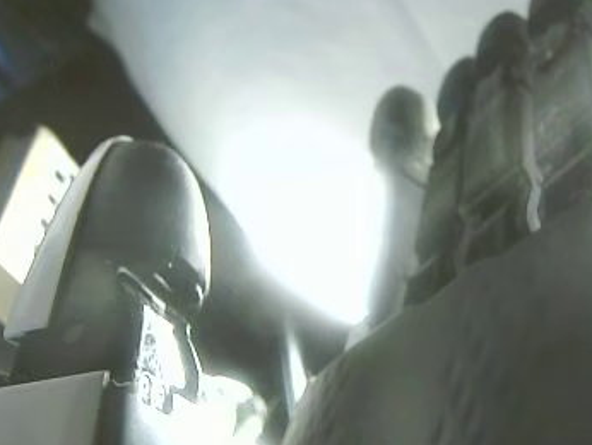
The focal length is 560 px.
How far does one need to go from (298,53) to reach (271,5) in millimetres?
33

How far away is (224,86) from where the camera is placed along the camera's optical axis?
17.14 inches

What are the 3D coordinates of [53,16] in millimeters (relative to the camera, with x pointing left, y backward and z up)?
(189, -490, 165)

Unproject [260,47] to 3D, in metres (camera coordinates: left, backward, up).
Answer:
(0.023, -0.387, 0.118)

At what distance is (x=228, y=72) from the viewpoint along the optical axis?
0.422 metres

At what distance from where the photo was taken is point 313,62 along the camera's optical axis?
36.6cm

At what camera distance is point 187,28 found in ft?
1.378

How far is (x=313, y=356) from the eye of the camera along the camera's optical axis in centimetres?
62.3

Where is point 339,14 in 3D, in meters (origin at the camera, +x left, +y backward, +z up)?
(-0.025, -0.332, 0.123)

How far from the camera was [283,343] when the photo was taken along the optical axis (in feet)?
2.079

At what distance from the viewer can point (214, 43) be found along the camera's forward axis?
41.4 centimetres

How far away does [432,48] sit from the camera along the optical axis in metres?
0.307

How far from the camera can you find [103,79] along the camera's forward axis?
534mm
